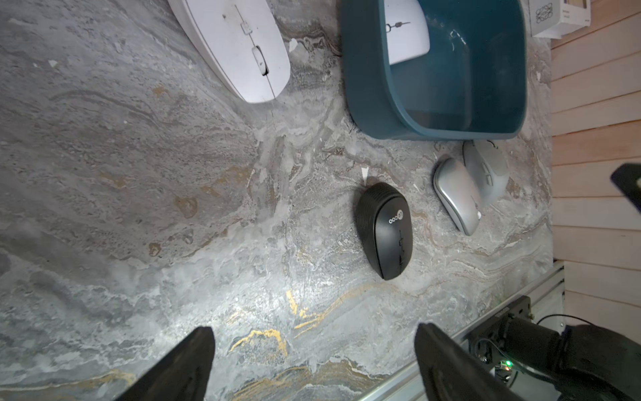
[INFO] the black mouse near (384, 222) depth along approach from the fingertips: 0.12m
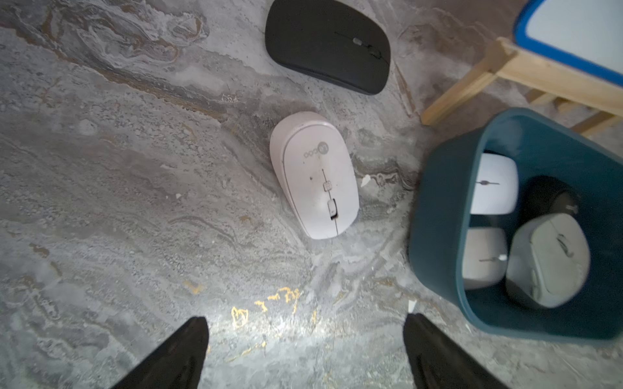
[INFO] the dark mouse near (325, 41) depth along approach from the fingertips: 0.14m
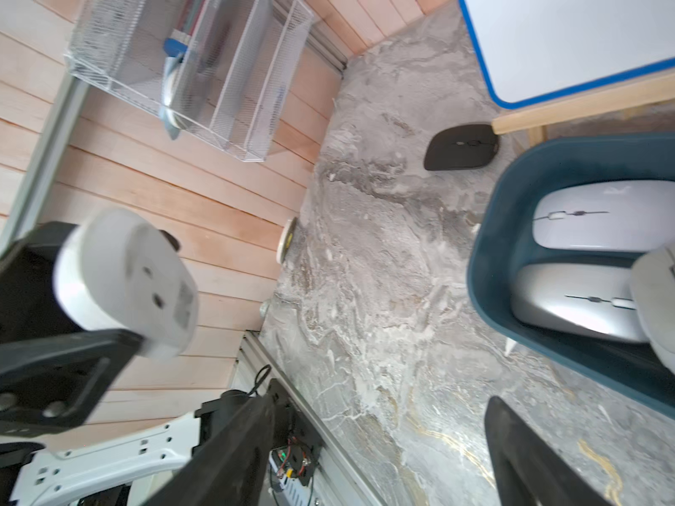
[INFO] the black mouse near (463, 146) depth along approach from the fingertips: 0.33m
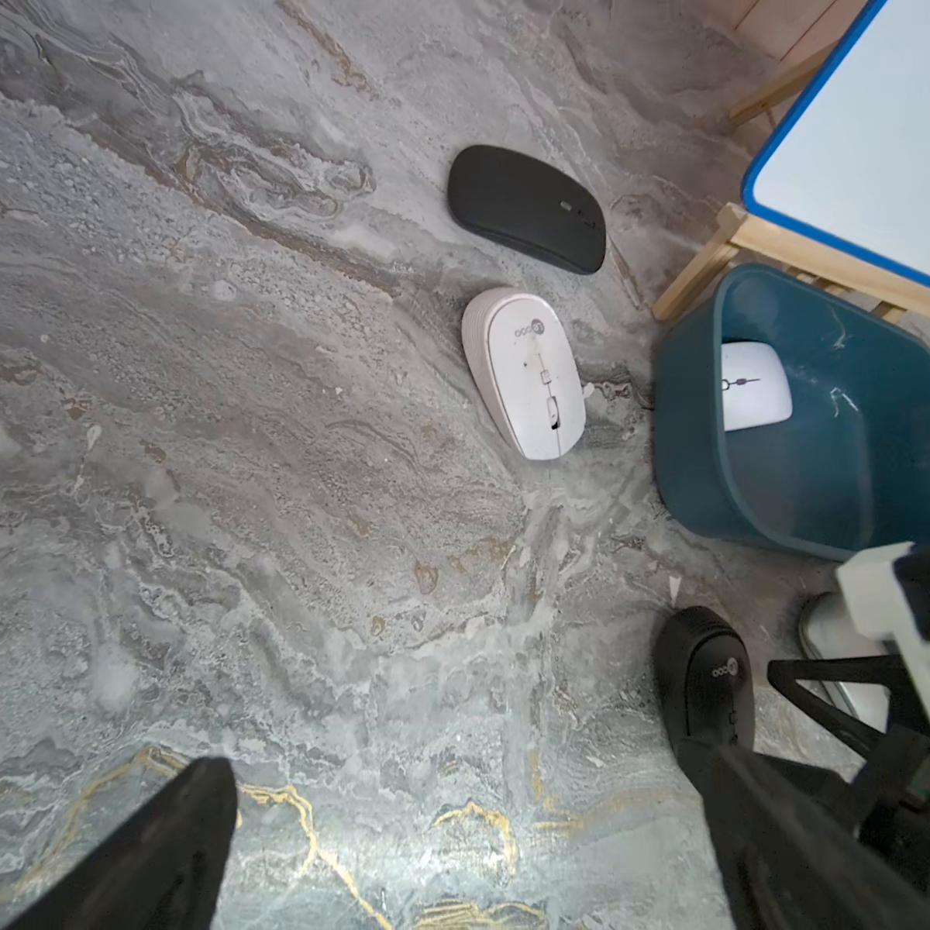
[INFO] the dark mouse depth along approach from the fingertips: 0.29m
